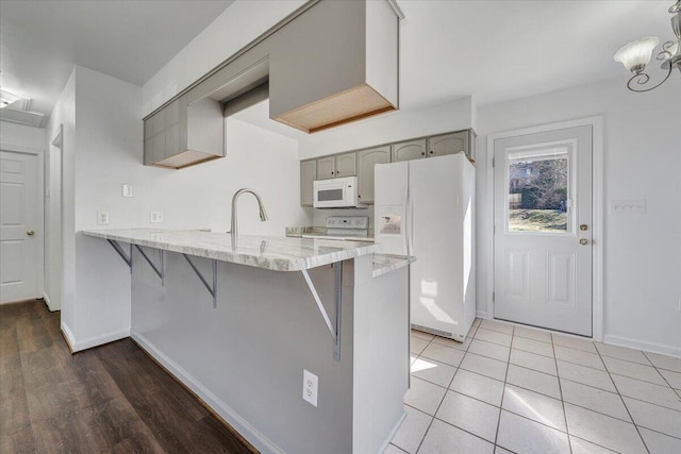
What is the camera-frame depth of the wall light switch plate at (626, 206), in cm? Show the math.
Edges: (610, 206), (646, 205)
Actual span across the view ≈ 32.0 cm
Span in pixels = √((646 − 610)² + (206 − 205)²) = 36 px
Focal length ≈ 280 px
Distance = focal length × actual span / span in pixels = 280 × 32.0 / 36 = 248.9 cm
